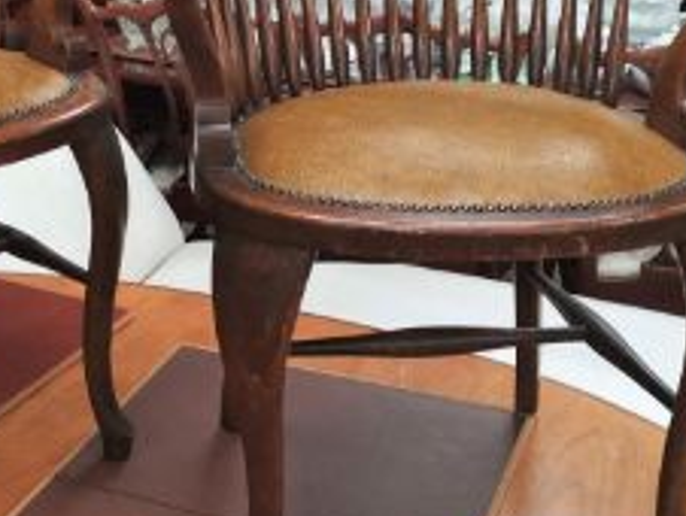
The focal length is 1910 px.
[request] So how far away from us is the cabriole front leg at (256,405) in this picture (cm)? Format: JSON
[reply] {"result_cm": 161.4}
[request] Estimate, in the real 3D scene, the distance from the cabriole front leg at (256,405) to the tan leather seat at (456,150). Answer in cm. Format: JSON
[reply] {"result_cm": 28.0}
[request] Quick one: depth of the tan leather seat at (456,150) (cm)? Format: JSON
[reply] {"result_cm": 165.0}
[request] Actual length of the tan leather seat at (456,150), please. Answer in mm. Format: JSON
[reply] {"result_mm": 387}
